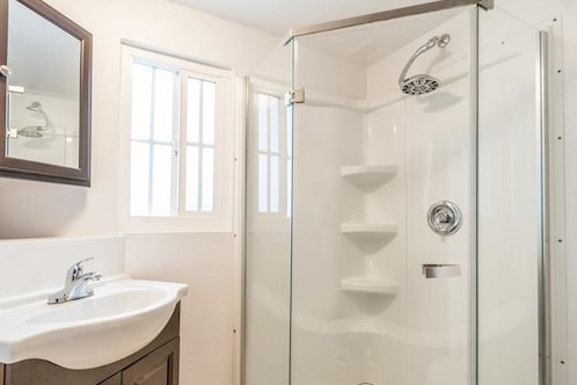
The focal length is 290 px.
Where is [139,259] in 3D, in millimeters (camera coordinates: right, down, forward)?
(-679, 305, 1267)

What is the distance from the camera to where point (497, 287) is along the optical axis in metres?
1.25

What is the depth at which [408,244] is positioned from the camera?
1637mm

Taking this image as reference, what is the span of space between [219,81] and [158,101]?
1.11ft

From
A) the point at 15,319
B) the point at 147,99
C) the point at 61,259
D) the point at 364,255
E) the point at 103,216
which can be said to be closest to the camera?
the point at 15,319

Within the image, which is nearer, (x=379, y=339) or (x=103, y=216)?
(x=103, y=216)

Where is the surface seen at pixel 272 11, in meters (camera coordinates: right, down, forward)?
(-0.09, -0.90, 1.54)

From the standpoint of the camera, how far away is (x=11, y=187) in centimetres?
102

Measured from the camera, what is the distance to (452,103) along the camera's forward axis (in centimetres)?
149

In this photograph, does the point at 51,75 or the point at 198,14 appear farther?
the point at 198,14

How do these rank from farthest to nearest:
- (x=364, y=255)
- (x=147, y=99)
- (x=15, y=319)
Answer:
(x=364, y=255), (x=147, y=99), (x=15, y=319)

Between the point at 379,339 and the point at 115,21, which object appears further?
the point at 379,339

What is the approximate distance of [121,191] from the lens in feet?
4.23

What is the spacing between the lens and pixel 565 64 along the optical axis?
3.93 ft

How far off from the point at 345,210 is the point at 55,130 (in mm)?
1396

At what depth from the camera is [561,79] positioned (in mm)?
1202

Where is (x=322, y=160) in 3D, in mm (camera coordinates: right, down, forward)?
(175, -165, 1620)

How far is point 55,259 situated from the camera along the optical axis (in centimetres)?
96

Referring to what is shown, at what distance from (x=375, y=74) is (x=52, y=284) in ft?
6.01

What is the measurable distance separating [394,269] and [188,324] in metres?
1.14

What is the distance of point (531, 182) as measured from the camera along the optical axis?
1220 mm

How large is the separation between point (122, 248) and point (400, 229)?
1.41m

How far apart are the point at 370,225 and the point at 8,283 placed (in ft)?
5.14
